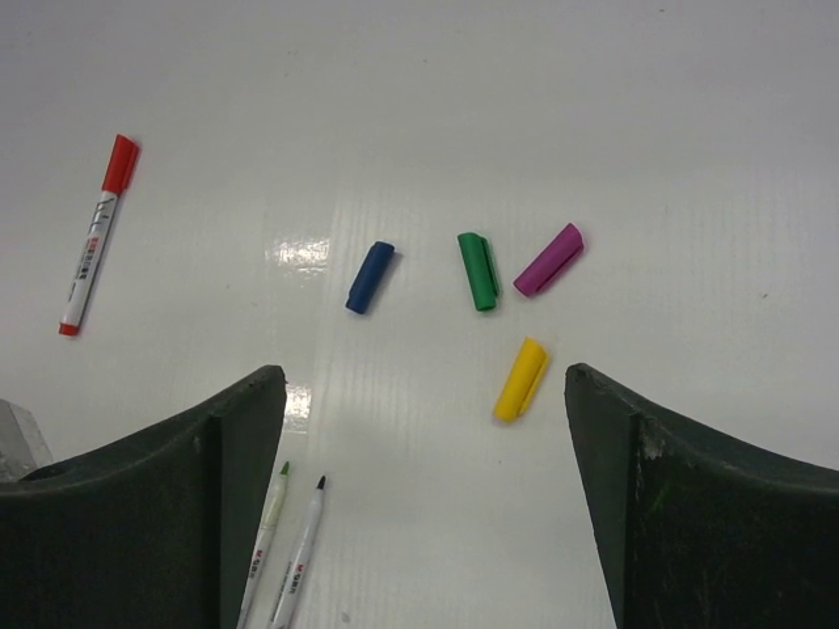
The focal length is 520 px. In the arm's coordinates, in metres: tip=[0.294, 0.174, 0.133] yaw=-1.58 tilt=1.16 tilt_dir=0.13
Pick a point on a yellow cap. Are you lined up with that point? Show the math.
Yellow cap: pixel (531, 361)
Where the gripper would land if lowered vertically: (492, 406)
Offset right in the picture ≈ 0.020 m
Offset up in the picture ≈ 0.021 m
Picture right, in the arm's axes = (cos(yaw), sin(yaw)) = (cos(-1.58), sin(-1.58)) = (-0.009, -1.000)
Picture up, in the arm's axes = (-sin(yaw), cos(yaw)) = (1.000, -0.009)
Move = offset right × picture right + offset up × picture up = 0.020 × (-0.009, -1.000) + 0.021 × (1.000, -0.009) = (0.021, -0.020) m
Target = tip + move = (0.294, 0.174) + (0.021, -0.020) = (0.315, 0.154) m
Length of the move = √(0.021² + (-0.020)²) = 0.029 m
Lined up (within 0.02 m)? 0.029 ≥ 0.02, so no
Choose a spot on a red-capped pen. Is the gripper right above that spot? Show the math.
Red-capped pen: pixel (123, 156)
Where the gripper would land if lowered vertically: (492, 406)
Offset right in the picture ≈ -0.248 m
Offset up in the picture ≈ 0.175 m
Picture right, in the arm's axes = (cos(yaw), sin(yaw)) = (cos(-1.58), sin(-1.58)) = (-0.009, -1.000)
Picture up, in the arm's axes = (-sin(yaw), cos(yaw)) = (1.000, -0.009)
Move = offset right × picture right + offset up × picture up = -0.248 × (-0.009, -1.000) + 0.175 × (1.000, -0.009) = (0.177, 0.246) m
Target = tip + move = (0.294, 0.174) + (0.177, 0.246) = (0.471, 0.420) m
Length of the move = √(0.177² + 0.246²) = 0.303 m
Lined up (within 0.02 m)? 0.303 ≥ 0.02, so no
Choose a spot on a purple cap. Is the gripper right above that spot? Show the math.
Purple cap: pixel (555, 258)
Where the gripper would land if lowered vertically: (492, 406)
Offset right in the picture ≈ 0.034 m
Offset up in the picture ≈ 0.072 m
Picture right, in the arm's axes = (cos(yaw), sin(yaw)) = (cos(-1.58), sin(-1.58)) = (-0.009, -1.000)
Picture up, in the arm's axes = (-sin(yaw), cos(yaw)) = (1.000, -0.009)
Move = offset right × picture right + offset up × picture up = 0.034 × (-0.009, -1.000) + 0.072 × (1.000, -0.009) = (0.072, -0.035) m
Target = tip + move = (0.294, 0.174) + (0.072, -0.035) = (0.366, 0.139) m
Length of the move = √(0.072² + (-0.035)²) = 0.080 m
Lined up (within 0.02 m)? 0.080 ≥ 0.02, so no
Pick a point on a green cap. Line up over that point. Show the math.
Green cap: pixel (476, 252)
Where the gripper would land if lowered vertically: (492, 406)
Offset right in the picture ≈ -0.005 m
Offset up in the picture ≈ 0.079 m
Picture right, in the arm's axes = (cos(yaw), sin(yaw)) = (cos(-1.58), sin(-1.58)) = (-0.009, -1.000)
Picture up, in the arm's axes = (-sin(yaw), cos(yaw)) = (1.000, -0.009)
Move = offset right × picture right + offset up × picture up = -0.005 × (-0.009, -1.000) + 0.079 × (1.000, -0.009) = (0.079, 0.004) m
Target = tip + move = (0.294, 0.174) + (0.079, 0.004) = (0.373, 0.178) m
Length of the move = √(0.079² + 0.004²) = 0.079 m
Lined up before moving (within 0.02 m)? 0.079 ≥ 0.02, so no
